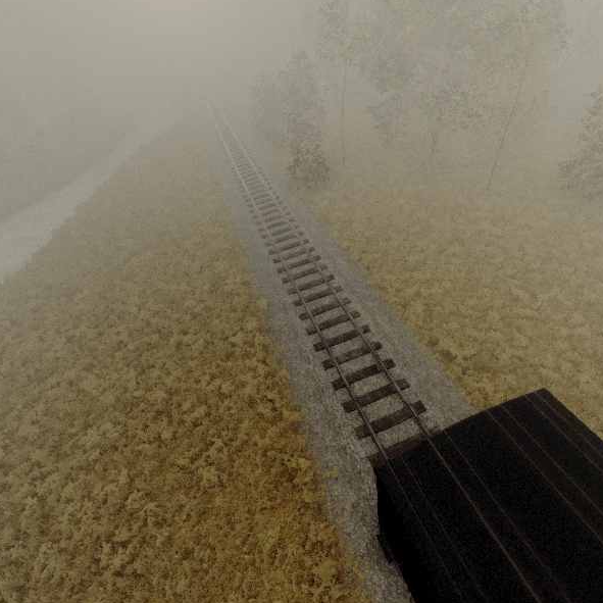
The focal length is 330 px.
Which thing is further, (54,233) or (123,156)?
(123,156)

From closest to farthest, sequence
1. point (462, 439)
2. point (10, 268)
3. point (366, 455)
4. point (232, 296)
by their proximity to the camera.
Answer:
point (462, 439)
point (366, 455)
point (232, 296)
point (10, 268)

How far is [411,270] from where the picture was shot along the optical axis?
17.1m

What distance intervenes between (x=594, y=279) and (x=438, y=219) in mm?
8337

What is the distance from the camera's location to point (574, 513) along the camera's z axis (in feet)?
14.2

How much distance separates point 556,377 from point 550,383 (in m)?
0.42

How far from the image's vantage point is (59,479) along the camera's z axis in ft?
39.0

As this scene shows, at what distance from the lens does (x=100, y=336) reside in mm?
17621

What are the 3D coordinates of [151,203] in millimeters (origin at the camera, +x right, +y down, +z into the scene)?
(-13461, -8785, 29535)

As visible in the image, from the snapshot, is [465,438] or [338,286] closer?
[465,438]

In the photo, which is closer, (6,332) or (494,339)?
(494,339)

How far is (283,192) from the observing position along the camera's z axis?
25587mm

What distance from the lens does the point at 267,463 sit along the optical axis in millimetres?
11187

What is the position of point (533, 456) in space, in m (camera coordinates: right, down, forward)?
(3.54, 2.37, 4.93)

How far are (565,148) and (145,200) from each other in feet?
111

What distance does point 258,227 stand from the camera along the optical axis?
21.9m

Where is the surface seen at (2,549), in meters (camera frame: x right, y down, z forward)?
(-9.30, 7.72, 10.20)

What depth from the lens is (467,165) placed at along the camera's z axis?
24.1m

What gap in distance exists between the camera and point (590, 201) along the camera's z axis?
18.9m

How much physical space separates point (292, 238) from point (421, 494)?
16.9 metres

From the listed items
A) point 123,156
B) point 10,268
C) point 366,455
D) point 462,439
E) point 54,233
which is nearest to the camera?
point 462,439
